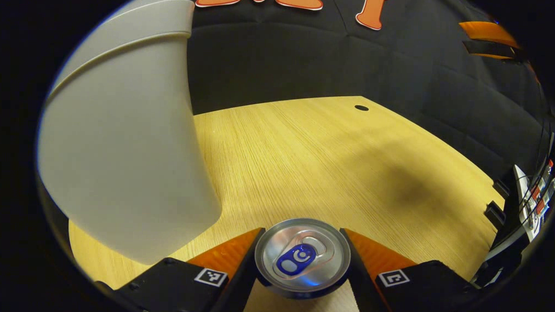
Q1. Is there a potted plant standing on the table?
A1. No, there is no potted plant on the table.

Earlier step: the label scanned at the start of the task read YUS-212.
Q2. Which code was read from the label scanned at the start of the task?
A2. The label read YUS-212.

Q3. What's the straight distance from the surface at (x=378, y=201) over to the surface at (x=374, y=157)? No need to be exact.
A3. 6 inches

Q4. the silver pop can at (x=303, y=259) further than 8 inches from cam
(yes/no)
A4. no

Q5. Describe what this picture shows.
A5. A fisheye view from a gripper with orange and black fingers shows a drink can held over a light wooden table, with a large pale container on the left and a dark covering behind.

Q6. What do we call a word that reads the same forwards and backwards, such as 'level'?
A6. A palindrome

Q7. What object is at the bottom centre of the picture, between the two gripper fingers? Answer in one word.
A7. Can

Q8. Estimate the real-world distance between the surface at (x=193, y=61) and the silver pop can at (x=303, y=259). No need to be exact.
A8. 22 inches

